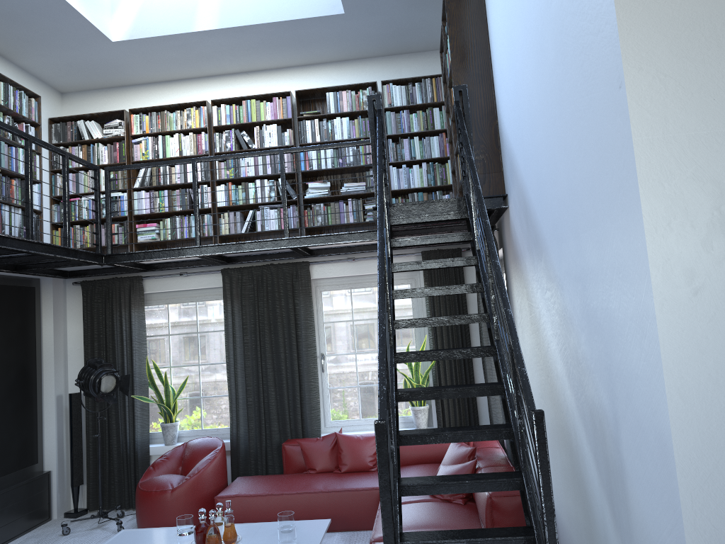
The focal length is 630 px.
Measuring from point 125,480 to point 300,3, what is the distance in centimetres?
502

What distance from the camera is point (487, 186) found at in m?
4.48

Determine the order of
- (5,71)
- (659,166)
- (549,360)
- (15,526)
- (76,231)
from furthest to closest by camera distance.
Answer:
1. (76,231)
2. (5,71)
3. (15,526)
4. (549,360)
5. (659,166)

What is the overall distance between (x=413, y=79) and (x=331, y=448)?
3.72 meters

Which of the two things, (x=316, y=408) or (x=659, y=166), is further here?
(x=316, y=408)

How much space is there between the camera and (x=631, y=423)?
209 centimetres

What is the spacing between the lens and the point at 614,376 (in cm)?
223

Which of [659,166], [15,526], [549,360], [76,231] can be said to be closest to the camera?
[659,166]

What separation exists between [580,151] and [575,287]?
61cm

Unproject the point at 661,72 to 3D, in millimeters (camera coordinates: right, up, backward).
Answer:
(884, 515, -1854)

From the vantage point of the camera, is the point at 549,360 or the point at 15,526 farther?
the point at 15,526

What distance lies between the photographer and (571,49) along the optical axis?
94.9 inches

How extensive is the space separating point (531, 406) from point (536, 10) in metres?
1.83

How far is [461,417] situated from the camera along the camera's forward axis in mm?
6144

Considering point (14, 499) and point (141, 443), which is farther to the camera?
point (141, 443)

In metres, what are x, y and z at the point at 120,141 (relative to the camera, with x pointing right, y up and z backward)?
(-2.62, 1.14, -6.78)

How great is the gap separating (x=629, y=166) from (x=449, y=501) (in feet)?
11.1

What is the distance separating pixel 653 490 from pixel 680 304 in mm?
608

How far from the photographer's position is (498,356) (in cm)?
315

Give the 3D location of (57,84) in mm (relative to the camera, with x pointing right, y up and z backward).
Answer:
(-3315, 1763, -6824)

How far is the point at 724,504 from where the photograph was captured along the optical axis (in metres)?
1.71

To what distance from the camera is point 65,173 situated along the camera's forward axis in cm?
532

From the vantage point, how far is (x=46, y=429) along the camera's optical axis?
6.40 meters
